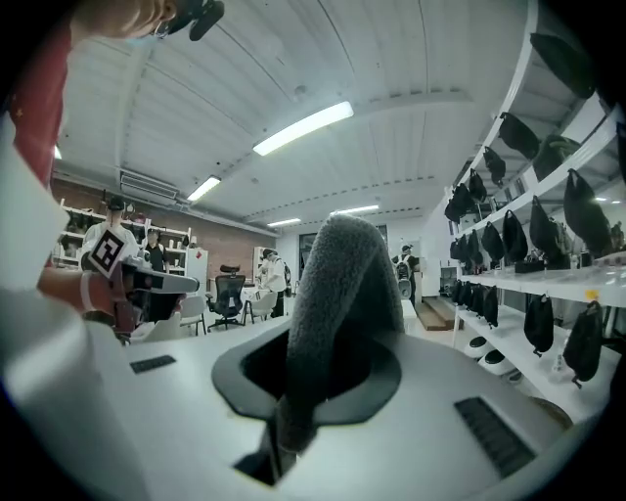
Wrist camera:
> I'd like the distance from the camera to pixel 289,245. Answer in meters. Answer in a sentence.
From the lens, pixel 289,245 is about 5.742 m away.
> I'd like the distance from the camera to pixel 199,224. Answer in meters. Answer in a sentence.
From the lens, pixel 199,224 is about 3.655 m away.
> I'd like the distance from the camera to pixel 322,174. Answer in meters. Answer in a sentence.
From the lens, pixel 322,174 is about 2.660 m away.
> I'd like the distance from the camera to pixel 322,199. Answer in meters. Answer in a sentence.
From the lens, pixel 322,199 is about 3.571 m away.
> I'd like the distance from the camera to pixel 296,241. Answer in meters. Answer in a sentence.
From the lens, pixel 296,241 is about 5.666 m away.
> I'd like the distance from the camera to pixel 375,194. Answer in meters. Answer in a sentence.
From the lens, pixel 375,194 is about 2.983 m away.
